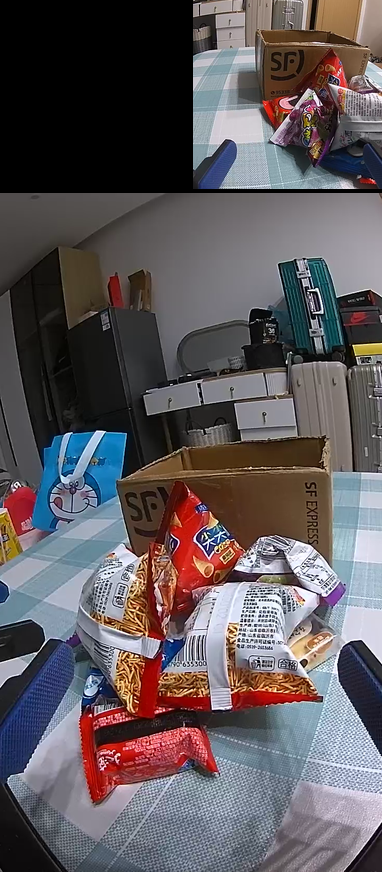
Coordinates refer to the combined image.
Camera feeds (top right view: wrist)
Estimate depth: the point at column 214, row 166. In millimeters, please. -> about 72 millimeters
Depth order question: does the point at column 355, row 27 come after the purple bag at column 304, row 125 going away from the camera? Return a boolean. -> true
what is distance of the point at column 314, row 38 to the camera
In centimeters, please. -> about 48.5 centimeters
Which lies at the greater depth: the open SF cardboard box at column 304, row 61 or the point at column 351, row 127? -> the open SF cardboard box at column 304, row 61
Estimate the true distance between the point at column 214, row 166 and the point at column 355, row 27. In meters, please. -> about 3.290 meters
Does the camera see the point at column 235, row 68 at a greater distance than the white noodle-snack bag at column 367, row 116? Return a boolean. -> true
